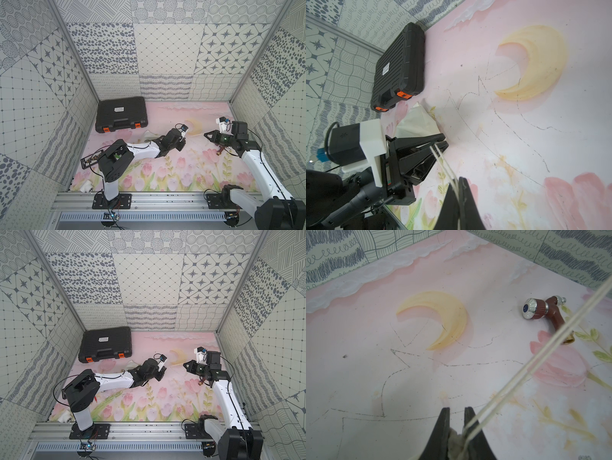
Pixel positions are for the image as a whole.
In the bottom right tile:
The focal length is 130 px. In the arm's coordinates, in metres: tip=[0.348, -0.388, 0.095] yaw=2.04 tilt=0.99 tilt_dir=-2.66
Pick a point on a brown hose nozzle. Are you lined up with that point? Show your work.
Brown hose nozzle: pixel (547, 310)
Going straight down, the gripper lands at: (458, 417)
Gap right in the image ~ 0.181 m
Gap up in the image ~ 0.175 m
Image right, in the arm's axes = (cos(yaw), sin(yaw)) = (cos(2.04), sin(2.04)) = (-0.452, 0.892)
Image up, in the arm's axes = (-sin(yaw), cos(yaw)) = (-0.892, -0.452)
Move = gap right * image right + gap up * image up = 0.181 * (-0.452, 0.892) + 0.175 * (-0.892, -0.452) = (-0.238, 0.082) m
Goal = tip + move = (0.348, -0.388) + (-0.238, 0.082) = (0.110, -0.306) m
Length of the move = sqrt((-0.238)**2 + 0.082**2) = 0.252 m
Lined up (within 0.02 m)? 0.252 >= 0.02, so no
